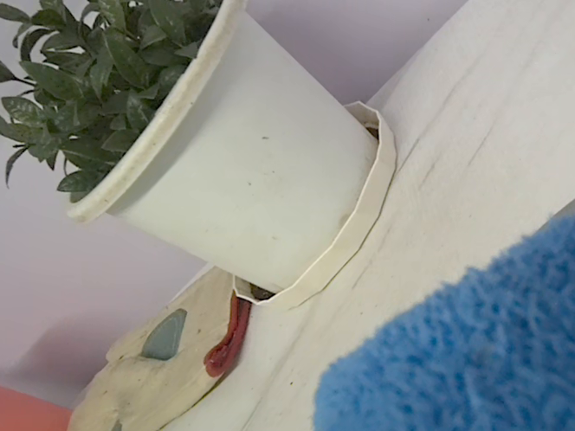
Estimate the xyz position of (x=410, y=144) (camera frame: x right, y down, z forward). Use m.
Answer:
(0.088, -0.048, 0.411)

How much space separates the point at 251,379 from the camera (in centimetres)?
42.3

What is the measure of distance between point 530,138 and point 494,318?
0.885 feet

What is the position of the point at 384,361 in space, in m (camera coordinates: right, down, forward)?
(0.012, 0.016, 0.070)

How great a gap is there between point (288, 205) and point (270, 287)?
7.2cm

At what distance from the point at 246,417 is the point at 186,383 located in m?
0.075

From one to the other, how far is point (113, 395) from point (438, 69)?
1.245 ft

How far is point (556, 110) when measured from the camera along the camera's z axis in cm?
29.8

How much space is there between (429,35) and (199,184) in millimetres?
254

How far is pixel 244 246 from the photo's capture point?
0.388 metres

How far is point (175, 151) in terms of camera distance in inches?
13.48

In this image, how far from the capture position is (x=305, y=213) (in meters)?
0.378

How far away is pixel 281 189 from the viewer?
36.8cm

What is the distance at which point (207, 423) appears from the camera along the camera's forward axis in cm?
44.2

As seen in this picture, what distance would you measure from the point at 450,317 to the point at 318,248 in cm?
32.4

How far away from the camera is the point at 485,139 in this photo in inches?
13.27

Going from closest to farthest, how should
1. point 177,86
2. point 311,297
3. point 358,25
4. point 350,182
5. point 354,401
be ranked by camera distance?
1. point 354,401
2. point 177,86
3. point 350,182
4. point 311,297
5. point 358,25

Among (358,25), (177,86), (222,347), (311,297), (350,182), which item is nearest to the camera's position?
(177,86)

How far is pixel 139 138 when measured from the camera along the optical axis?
1.098 ft

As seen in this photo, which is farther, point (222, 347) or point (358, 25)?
point (358, 25)

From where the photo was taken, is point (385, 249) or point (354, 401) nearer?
point (354, 401)

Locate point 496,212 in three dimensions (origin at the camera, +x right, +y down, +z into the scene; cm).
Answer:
(11.1, -0.2, 29.6)

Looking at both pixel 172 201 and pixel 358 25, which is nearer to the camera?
pixel 172 201
